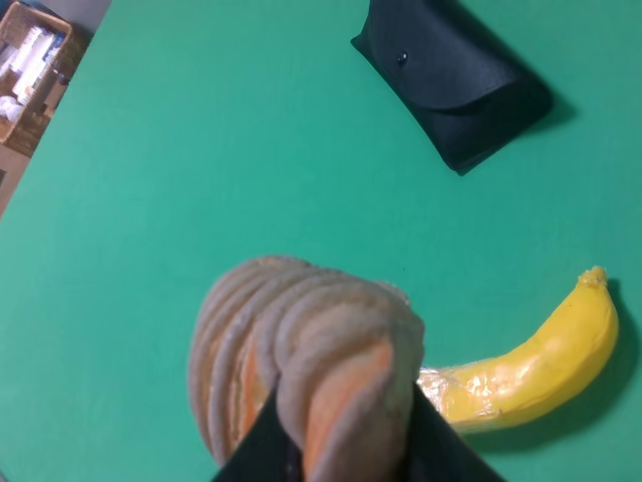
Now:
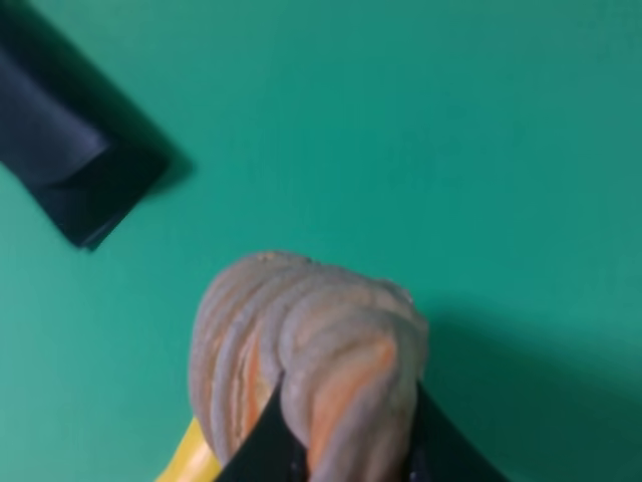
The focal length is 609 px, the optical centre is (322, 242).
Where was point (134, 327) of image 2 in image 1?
[491, 242]
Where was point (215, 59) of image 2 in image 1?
[613, 25]
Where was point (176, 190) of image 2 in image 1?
[553, 132]
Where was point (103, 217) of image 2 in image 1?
[481, 147]
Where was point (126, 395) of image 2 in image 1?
[474, 296]
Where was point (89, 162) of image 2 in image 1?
[491, 92]
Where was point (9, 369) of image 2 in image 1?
[369, 260]
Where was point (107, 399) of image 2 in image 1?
[455, 296]
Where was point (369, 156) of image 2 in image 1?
out of view
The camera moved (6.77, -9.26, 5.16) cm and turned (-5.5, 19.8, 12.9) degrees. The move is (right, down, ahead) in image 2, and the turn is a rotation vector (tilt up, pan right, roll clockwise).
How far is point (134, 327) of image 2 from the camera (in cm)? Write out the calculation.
Same point in image 1: (491, 242)
Lens distortion: small
Without the rotation = (491, 242) rotated by (5.5, -19.8, -12.9) degrees = (268, 171)
Shift in y = 171 - 327 = -156 px
Pixels from centre = 171 - 242 = -71 px
Depth = (focal length × move down - pixels from centre × move ahead) / shift = (609 × (-9.26) - (-71) × 5.16) / (-156) = (-5639.34 - (-366.36)) / (-156) = -5272.98 / (-156) = 33.8 cm
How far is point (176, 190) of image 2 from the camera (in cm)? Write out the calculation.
Same point in image 1: (553, 132)
Lens distortion: small
Without the rotation = (553, 132) rotated by (5.5, -19.8, -12.9) degrees = (301, 54)
Shift in y = 54 - 190 = -136 px
Pixels from centre = 54 - 242 = -188 px
Depth = (focal length × move down - pixels from centre × move ahead) / shift = (609 × (-9.26) - (-188) × 5.16) / (-136) = (-5639.34 - (-970.08)) / (-136) = -4669.26 / (-136) = 34.3 cm
